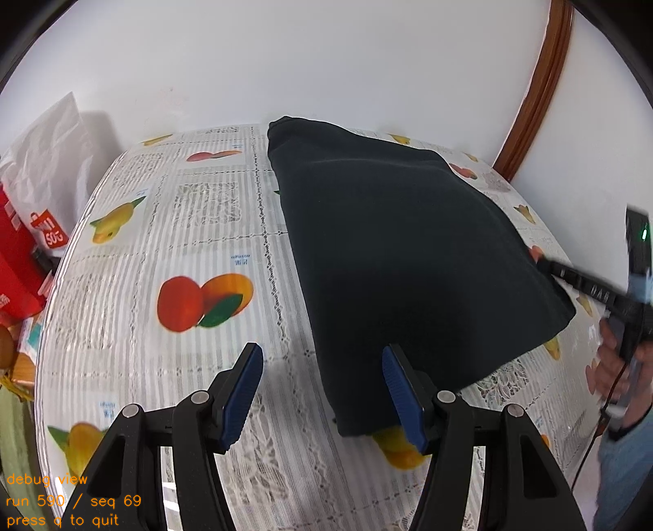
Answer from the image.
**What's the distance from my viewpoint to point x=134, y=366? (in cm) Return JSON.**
{"value_cm": 14.0}

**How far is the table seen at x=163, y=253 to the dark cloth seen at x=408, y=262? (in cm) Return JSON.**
{"value_cm": 21.0}

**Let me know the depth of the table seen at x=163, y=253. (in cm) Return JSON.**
{"value_cm": 20.2}

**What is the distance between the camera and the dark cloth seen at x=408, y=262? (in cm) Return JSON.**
{"value_cm": 16.2}

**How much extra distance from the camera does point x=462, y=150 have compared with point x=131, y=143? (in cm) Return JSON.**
{"value_cm": 21.3}

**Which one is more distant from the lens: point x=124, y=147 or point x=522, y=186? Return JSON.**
{"value": "point x=522, y=186"}

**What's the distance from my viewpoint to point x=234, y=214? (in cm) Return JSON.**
{"value_cm": 24.2}

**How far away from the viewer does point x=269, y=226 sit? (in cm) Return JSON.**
{"value_cm": 24.0}

